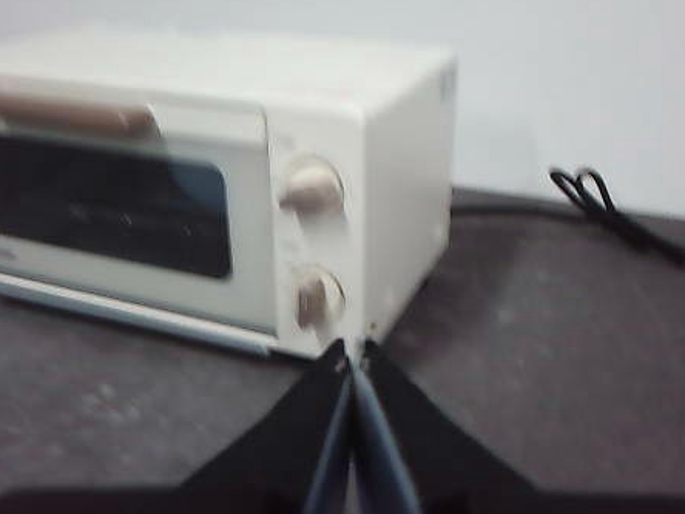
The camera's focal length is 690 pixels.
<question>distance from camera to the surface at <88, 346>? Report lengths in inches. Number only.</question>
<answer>21</answer>
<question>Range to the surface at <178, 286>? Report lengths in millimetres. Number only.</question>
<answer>502</answer>
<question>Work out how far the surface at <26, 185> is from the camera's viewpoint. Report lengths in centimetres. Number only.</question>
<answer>52</answer>
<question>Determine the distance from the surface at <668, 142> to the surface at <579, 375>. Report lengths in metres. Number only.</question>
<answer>0.34</answer>
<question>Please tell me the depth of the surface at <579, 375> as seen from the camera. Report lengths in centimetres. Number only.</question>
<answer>50</answer>
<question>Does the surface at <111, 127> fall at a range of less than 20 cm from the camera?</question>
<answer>no</answer>
